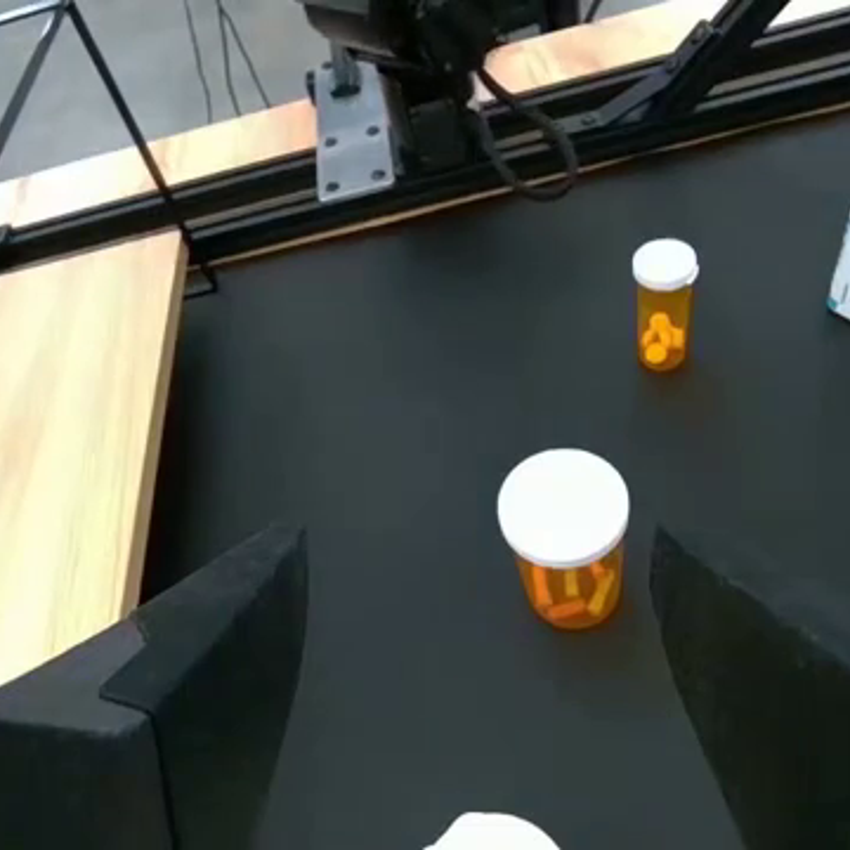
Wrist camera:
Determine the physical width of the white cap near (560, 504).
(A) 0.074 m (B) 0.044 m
B
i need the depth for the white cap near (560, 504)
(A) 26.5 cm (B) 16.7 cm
A
